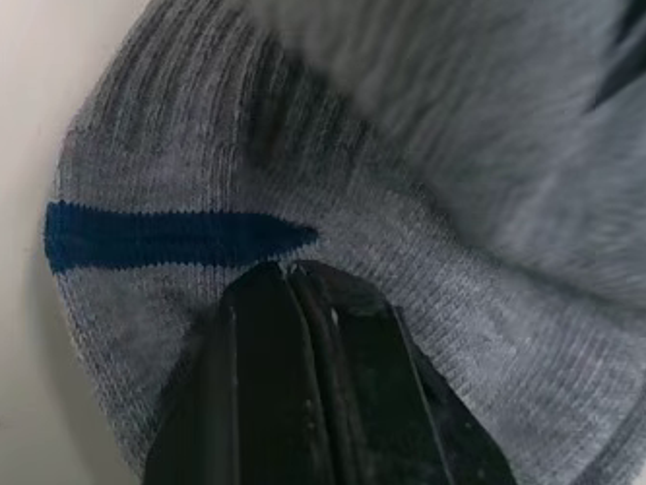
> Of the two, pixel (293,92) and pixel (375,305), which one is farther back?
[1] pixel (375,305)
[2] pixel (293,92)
[2] pixel (293,92)
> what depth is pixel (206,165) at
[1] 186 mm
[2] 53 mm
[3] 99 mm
[3] 99 mm
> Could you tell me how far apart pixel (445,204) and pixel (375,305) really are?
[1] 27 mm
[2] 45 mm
[1] 27 mm
